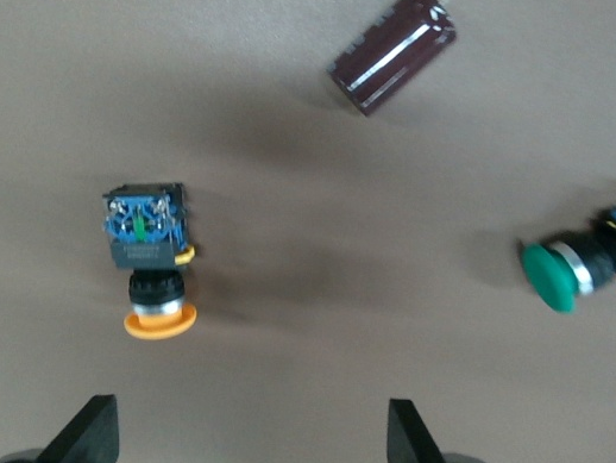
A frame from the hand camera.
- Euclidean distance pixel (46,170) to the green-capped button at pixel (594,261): 11.3in
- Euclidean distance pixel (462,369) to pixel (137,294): 7.7in
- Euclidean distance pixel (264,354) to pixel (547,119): 7.9in
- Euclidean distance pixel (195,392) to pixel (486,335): 7.3in
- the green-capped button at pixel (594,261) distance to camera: 9.1in
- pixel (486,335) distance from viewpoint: 10.9in
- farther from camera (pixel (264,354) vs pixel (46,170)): pixel (264,354)
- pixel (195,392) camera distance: 11.5in
